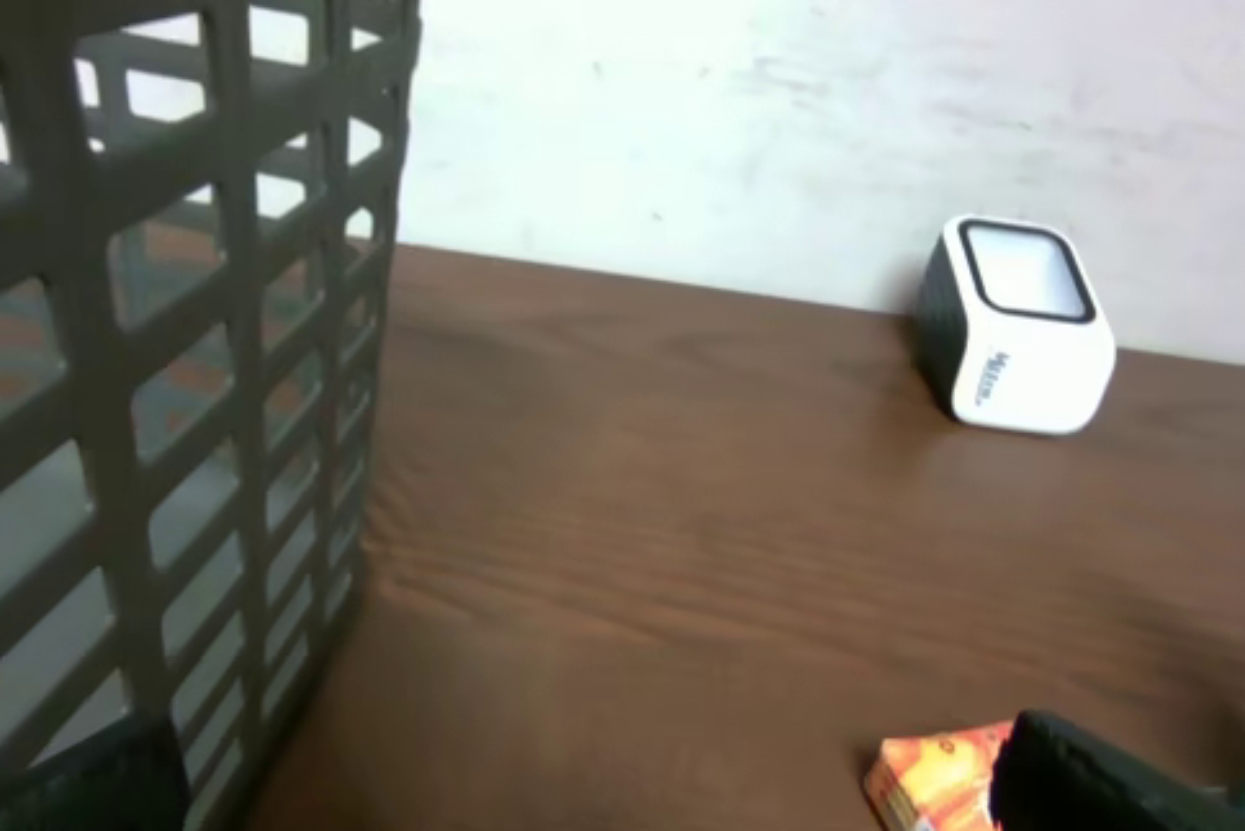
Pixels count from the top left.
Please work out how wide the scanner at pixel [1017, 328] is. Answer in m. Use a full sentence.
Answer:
The scanner at pixel [1017, 328] is approximately 0.120 metres in width.
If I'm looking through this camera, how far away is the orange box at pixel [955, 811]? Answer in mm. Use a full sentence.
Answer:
Looking through the camera, the orange box at pixel [955, 811] is about 246 millimetres away.
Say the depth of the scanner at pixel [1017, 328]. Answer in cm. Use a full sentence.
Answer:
The distance between the lens and the scanner at pixel [1017, 328] is 46.3 centimetres.
